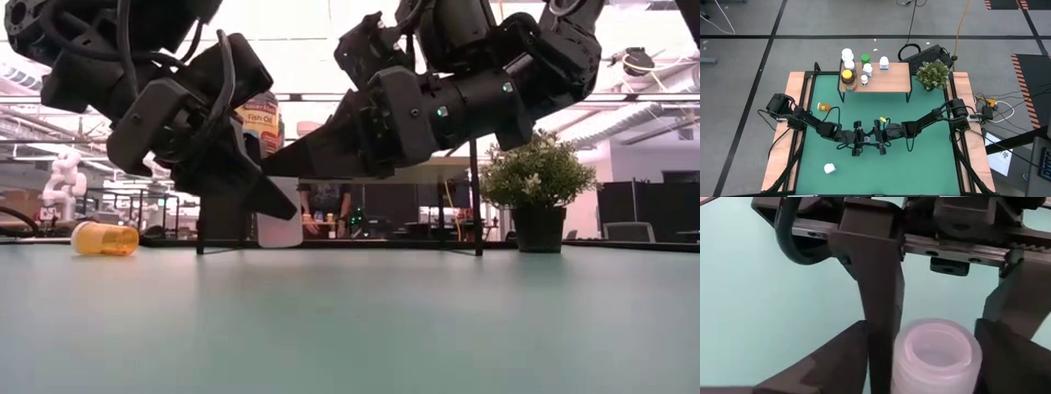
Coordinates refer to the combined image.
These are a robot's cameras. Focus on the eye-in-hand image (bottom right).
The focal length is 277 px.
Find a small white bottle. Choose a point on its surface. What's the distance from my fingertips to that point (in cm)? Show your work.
Where the fingertips would meet: at (921, 330), depth ≈ 10.9 cm
Small white bottle: at (932, 367), depth ≈ 9.1 cm
Forward = object depth - fingertip depth = 9.1 - 10.9 = -1.8 cm
Right of the fingertips ≈ 0.2 cm
Down from the fingertips ≈ 0.9 cm
Straight-line distance = √(forward² + right² + down²) = √((-1.8)² + 0.2² + 0.9²) = 2.0 cm
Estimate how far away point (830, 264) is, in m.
0.239
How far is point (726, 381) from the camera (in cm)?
15.3
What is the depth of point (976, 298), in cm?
23.2
